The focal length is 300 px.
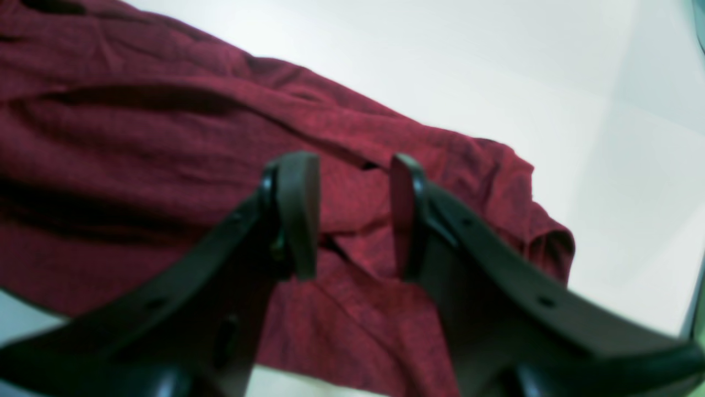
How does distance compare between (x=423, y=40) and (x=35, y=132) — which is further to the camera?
(x=423, y=40)

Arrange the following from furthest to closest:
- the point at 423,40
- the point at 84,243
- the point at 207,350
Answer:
the point at 423,40
the point at 84,243
the point at 207,350

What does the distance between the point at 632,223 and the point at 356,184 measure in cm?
22.8

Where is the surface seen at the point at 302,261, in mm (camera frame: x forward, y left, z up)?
(96, 16, -20)

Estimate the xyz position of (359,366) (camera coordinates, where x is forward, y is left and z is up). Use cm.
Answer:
(16.2, -0.4, -9.1)

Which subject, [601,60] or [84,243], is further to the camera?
[601,60]

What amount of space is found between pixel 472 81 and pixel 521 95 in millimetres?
42

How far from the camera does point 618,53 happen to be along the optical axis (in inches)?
10.51

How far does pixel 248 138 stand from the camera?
0.17 metres

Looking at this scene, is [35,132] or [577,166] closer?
[35,132]

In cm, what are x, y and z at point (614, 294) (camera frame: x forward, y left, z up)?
(21.9, -19.2, -7.0)

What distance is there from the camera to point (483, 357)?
6.8cm

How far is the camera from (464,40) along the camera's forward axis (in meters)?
0.23

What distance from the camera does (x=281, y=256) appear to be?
3.65 inches

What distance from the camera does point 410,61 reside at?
0.21 meters

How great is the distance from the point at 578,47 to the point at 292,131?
25.9 centimetres

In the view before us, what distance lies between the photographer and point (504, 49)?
0.773 ft

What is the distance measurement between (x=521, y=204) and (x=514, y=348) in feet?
0.42

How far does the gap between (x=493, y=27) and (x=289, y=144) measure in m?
0.19

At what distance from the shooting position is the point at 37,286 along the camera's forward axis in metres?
0.14

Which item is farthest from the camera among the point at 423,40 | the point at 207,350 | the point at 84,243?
the point at 423,40

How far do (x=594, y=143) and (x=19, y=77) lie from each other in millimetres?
380

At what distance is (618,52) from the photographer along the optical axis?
0.877 feet
